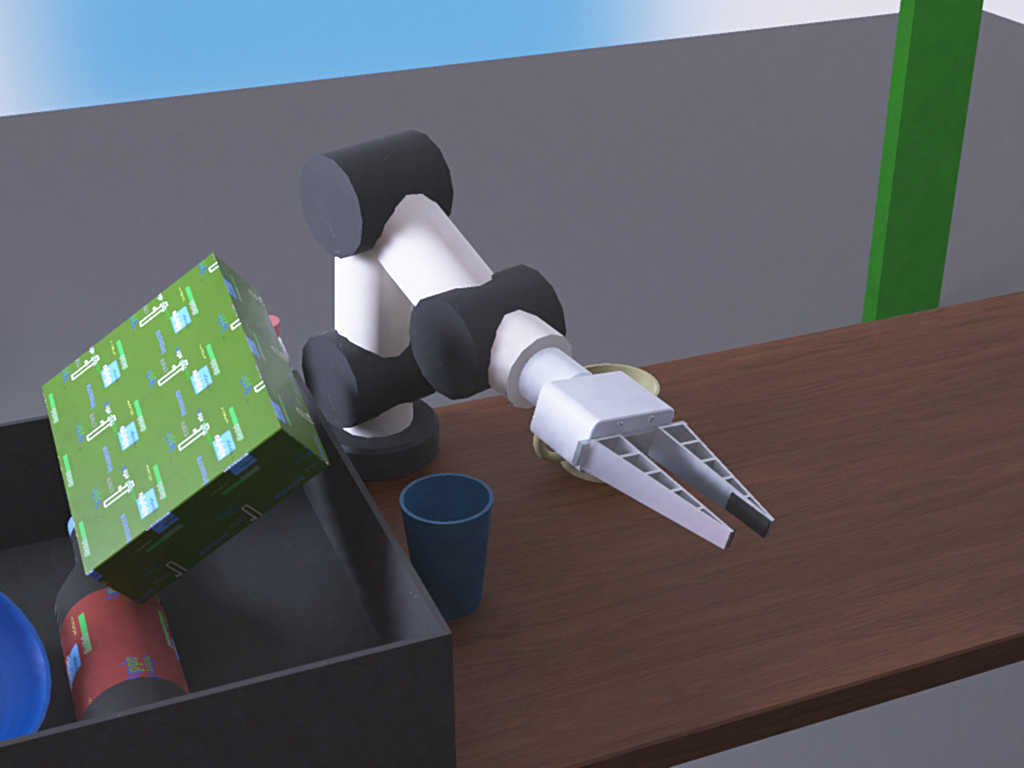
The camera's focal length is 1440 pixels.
The spot at pixel (873, 467) vs the spot at pixel (241, 301): is the first one farther from the camera?
A. Yes
B. No
A
Give the range difference of the spot at pixel (1017, 579) relative to the box at pixel (179, 431).
A. 1.7cm
B. 16.3cm
C. 3.5cm
D. 7.6cm
B
the cup at pixel (449, 544) or the spot at pixel (616, 217) nearer to camera
A. the cup at pixel (449, 544)
B. the spot at pixel (616, 217)
A
camera-to-spot at pixel (728, 69) minus camera-to-spot at pixel (32, 547)?
A. 330.4cm
B. 462.7cm
B
